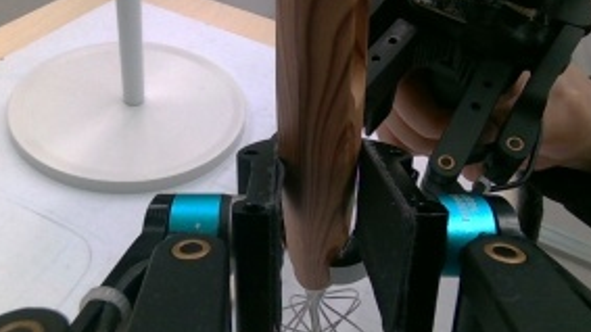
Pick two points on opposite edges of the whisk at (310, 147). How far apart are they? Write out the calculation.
Physical size ~ 1.6 cm
Edge pixels: (278, 147), (358, 147)
Apparent size = 358 - 278 = 80 px
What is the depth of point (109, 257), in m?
0.309
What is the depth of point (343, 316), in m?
0.300
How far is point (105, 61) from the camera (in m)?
0.449
